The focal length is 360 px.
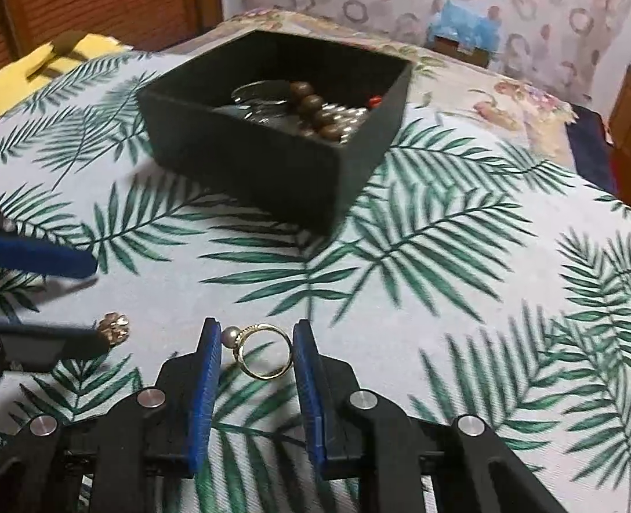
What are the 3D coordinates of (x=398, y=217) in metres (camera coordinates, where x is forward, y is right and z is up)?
(0.195, 0.047, 0.021)

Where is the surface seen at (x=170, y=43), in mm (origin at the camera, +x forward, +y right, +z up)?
(1061, -504, 783)

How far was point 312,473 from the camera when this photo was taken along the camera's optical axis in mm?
115

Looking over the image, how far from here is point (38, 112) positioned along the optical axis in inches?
10.74

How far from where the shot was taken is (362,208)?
198 millimetres

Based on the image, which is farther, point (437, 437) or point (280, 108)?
point (280, 108)

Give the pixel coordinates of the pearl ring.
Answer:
(260, 349)

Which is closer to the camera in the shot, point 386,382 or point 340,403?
point 340,403

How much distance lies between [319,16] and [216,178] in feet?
6.917

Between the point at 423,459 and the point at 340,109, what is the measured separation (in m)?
0.221

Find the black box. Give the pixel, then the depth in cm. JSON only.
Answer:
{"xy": [258, 152], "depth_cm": 15.9}

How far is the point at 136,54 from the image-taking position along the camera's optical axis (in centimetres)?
34.0

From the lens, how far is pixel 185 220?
0.186m

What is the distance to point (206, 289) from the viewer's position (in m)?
0.160

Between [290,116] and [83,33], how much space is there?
69.6cm

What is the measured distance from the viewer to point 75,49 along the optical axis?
52.5 cm

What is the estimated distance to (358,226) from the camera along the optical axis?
7.48 inches

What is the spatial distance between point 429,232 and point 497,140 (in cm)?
12.9

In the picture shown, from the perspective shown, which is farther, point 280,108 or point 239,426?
point 280,108
